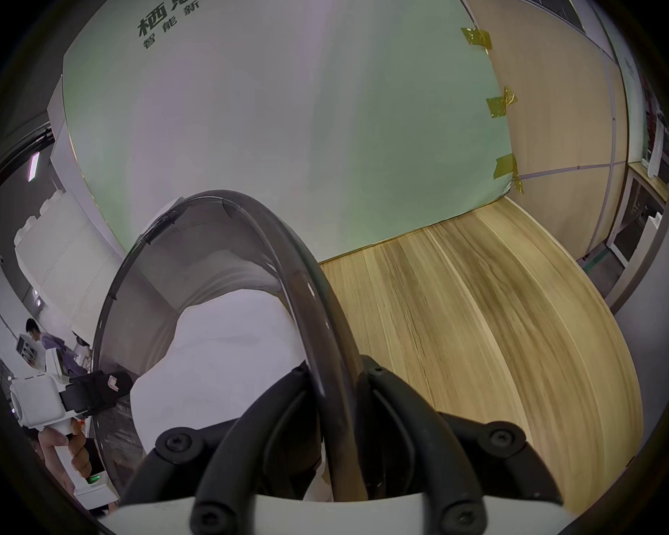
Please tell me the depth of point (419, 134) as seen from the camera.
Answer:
Approximately 343 millimeters.
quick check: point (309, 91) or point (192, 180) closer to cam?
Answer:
I'd say point (309, 91).
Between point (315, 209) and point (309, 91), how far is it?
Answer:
Straight line: 247 millimeters.
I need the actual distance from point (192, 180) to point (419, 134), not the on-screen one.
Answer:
Close to 495 millimeters.
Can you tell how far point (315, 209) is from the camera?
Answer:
437 millimeters, roughly.
